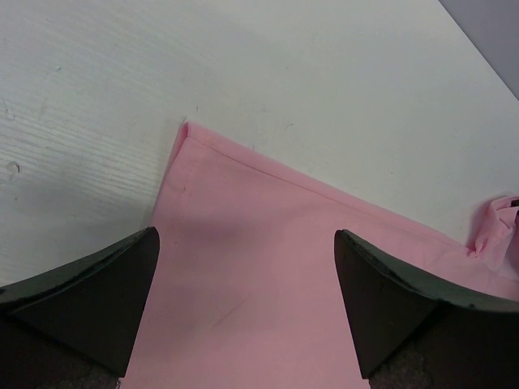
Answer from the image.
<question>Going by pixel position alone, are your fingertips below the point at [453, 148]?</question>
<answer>yes</answer>
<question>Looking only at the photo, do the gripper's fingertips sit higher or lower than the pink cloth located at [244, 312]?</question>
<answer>higher</answer>
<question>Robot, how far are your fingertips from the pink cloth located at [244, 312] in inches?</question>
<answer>3.9</answer>
